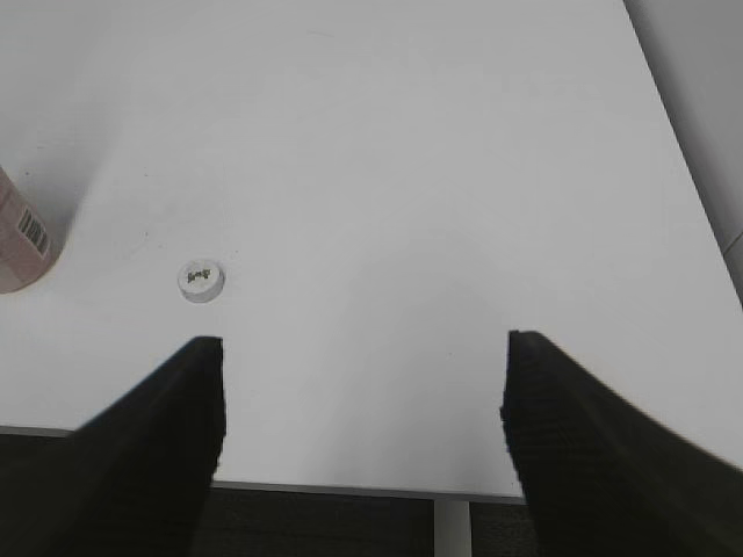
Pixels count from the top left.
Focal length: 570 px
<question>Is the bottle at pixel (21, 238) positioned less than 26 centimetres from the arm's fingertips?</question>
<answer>No.</answer>
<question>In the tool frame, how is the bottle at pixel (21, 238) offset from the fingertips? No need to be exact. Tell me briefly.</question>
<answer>Go 22 centimetres left, 7 centimetres down and 25 centimetres forward.</answer>
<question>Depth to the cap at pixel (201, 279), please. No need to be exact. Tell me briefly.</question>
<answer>Its depth is about 39 centimetres.</answer>
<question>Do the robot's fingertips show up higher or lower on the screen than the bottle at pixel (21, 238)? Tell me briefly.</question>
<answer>In the photo, the robot's fingertips appear lower than the bottle at pixel (21, 238).</answer>
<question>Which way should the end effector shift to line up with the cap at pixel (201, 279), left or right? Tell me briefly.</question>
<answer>Left, no doubt.</answer>
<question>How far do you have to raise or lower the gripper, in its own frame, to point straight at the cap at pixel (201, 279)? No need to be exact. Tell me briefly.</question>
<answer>It's 10 centimetres down.</answer>
